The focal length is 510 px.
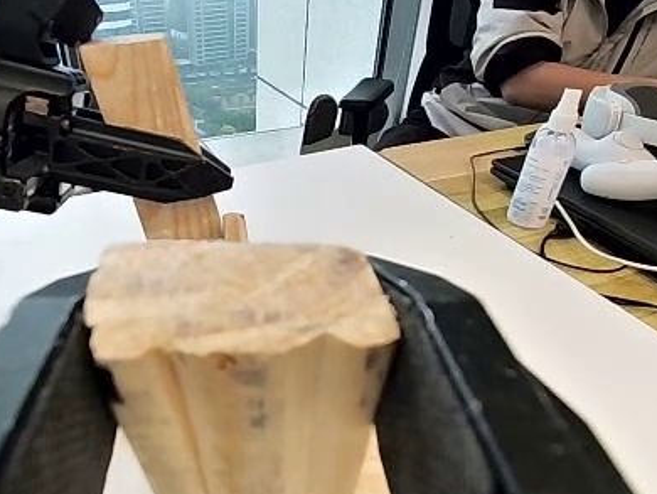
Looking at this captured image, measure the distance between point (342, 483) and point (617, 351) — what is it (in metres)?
0.381

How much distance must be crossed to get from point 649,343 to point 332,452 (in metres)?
0.414

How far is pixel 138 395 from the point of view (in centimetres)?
7.0

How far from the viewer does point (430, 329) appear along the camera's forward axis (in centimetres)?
6.9

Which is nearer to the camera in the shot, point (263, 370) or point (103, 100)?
point (263, 370)

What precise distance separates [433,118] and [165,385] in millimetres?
1105

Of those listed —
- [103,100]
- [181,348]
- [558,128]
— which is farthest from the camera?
[558,128]

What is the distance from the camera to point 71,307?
68mm

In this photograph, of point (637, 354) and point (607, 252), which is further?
point (607, 252)

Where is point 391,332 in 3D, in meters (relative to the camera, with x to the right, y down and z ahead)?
(0.008, 0.012, 0.073)

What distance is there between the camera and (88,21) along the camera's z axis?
0.209 m

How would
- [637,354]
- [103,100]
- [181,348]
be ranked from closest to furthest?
[181,348] < [103,100] < [637,354]

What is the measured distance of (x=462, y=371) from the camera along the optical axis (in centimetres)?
6.4

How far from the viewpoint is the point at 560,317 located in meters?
0.440

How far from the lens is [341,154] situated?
0.688 meters

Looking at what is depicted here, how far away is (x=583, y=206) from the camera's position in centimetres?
55.9

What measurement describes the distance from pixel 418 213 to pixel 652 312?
213mm

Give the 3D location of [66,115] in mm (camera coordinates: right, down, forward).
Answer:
(-109, -55, 199)

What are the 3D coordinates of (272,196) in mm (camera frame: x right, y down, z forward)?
(-65, -58, 580)

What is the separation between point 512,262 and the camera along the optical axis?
0.500 meters

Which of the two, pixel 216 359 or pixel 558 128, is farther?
pixel 558 128

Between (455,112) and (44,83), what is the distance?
0.973 meters

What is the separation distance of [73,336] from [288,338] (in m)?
0.029
